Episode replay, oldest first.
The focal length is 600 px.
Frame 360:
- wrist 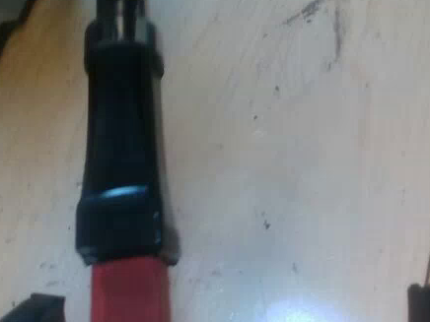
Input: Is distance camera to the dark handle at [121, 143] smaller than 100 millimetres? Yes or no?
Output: no
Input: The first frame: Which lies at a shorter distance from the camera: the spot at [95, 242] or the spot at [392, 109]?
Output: I'd say the spot at [95, 242].
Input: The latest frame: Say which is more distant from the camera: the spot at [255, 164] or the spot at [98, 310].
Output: My answer is the spot at [255, 164].
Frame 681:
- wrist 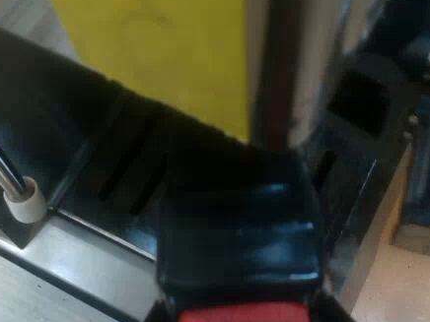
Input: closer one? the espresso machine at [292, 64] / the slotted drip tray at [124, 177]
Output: The espresso machine is in front.
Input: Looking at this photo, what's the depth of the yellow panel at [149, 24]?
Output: I'd estimate 58 millimetres.
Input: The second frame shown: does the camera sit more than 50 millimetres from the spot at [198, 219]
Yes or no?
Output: yes
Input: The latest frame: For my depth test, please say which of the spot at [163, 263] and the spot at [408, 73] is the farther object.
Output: The spot at [408, 73], it's more distant.
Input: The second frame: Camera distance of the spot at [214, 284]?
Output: Close to 89 millimetres.
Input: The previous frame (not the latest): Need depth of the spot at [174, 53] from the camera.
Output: Its depth is about 348 millimetres.
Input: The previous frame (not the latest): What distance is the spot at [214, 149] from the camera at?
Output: Maybe 324 millimetres.
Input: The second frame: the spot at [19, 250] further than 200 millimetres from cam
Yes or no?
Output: yes
